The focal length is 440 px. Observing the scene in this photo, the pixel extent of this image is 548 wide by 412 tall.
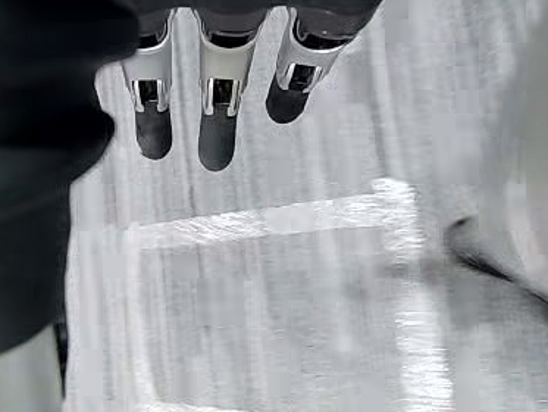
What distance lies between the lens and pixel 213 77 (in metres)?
0.141

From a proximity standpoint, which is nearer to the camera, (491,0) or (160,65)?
(160,65)

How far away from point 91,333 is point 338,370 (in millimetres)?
396

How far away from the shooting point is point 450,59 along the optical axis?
54.2 centimetres

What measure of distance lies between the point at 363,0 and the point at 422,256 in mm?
490

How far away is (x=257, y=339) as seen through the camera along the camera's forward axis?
0.605m

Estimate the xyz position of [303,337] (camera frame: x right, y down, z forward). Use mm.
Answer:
(34, 166, 587)

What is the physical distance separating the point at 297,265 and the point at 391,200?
0.139 m

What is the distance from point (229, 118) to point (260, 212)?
0.442 metres

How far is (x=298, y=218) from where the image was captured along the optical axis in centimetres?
59.1

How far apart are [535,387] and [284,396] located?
0.267 m

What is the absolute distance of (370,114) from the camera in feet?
1.861

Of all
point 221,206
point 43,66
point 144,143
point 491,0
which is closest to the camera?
point 43,66

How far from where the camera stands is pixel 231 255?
0.620 m

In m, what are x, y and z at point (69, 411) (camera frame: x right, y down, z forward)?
(-0.342, 0.348, 0.713)

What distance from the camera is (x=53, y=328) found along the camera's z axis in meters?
0.061

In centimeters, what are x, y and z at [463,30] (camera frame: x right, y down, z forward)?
(21.0, -20.0, 53.7)

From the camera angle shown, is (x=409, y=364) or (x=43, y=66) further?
(x=409, y=364)

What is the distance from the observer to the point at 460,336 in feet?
1.764

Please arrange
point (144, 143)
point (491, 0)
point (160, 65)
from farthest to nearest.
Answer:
point (491, 0) → point (144, 143) → point (160, 65)

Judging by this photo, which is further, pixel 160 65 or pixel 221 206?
pixel 221 206

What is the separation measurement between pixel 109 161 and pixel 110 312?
248mm

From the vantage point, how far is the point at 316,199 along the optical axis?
585 millimetres
